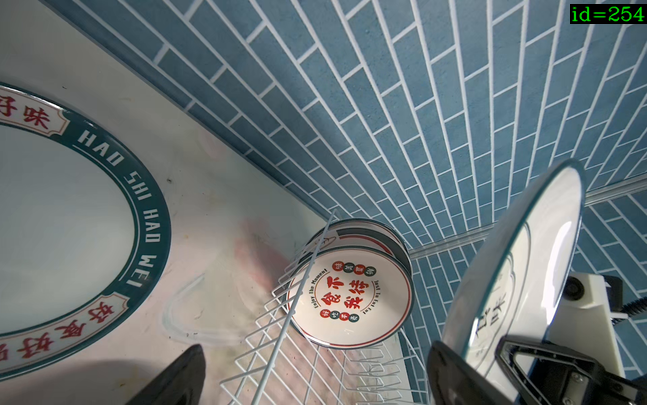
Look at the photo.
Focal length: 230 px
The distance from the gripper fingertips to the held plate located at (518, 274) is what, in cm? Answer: 15.0 centimeters
